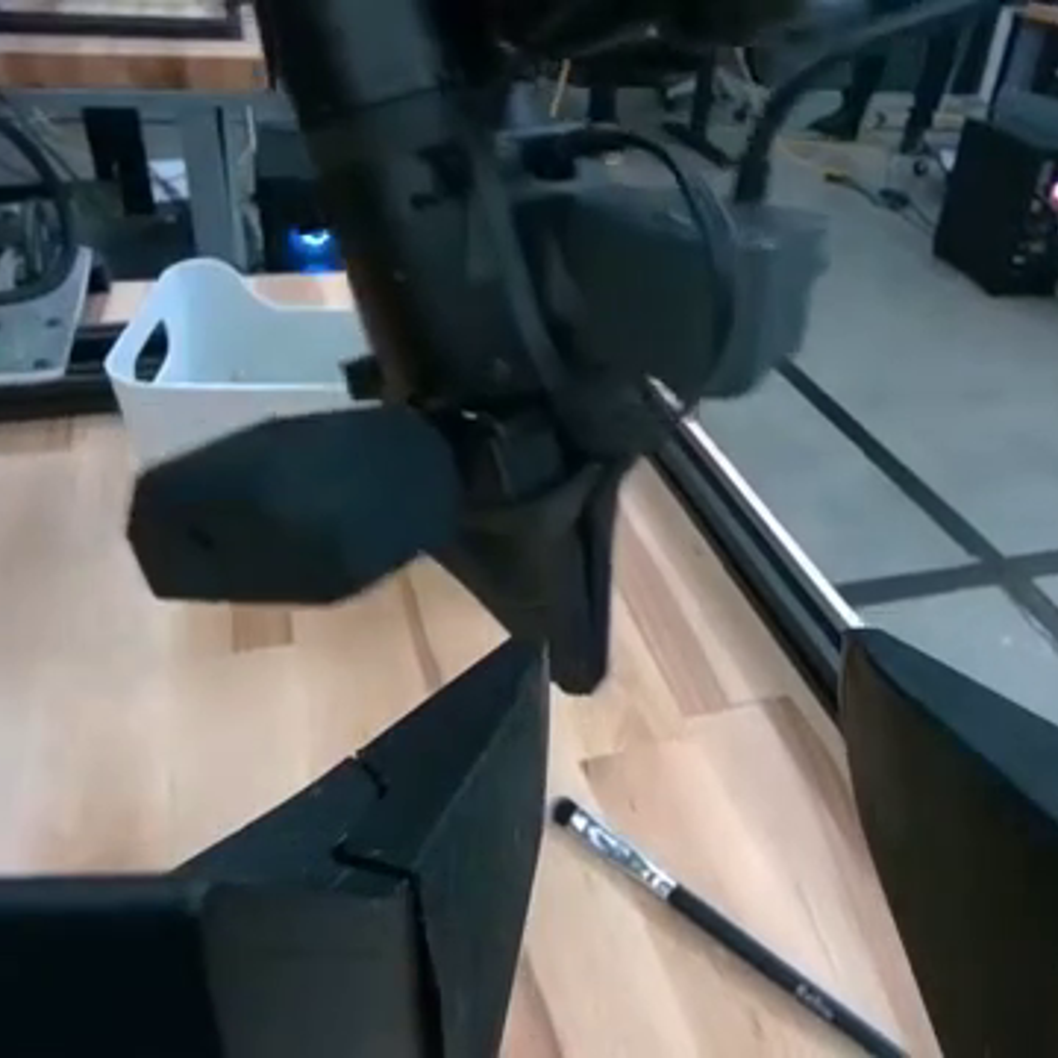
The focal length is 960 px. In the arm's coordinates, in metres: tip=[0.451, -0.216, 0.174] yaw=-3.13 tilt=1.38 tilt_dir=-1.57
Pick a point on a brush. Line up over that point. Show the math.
Brush: pixel (700, 903)
Where the gripper would land: below the image
Offset right in the image ≈ 0.020 m
Offset up in the image ≈ 0.102 m
Image right, in the arm's axes = (cos(yaw), sin(yaw)) = (cos(-3.13), sin(-3.13)) = (-1.000, -0.012)
Image up, in the arm's axes = (-sin(yaw), cos(yaw)) = (0.012, -1.000)
Move = offset right · image right + offset up · image up = 0.020 · (-1.000, -0.012) + 0.102 · (0.012, -1.000) = (-0.019, -0.102) m
New position = tip + move = (0.451, -0.216) + (-0.019, -0.102) = (0.432, -0.318) m
Distance to move = √((-0.019)² + (-0.102)²) = 0.104 m
Lined up before the move (within 0.02 m)? 0.104 ≥ 0.02, so no
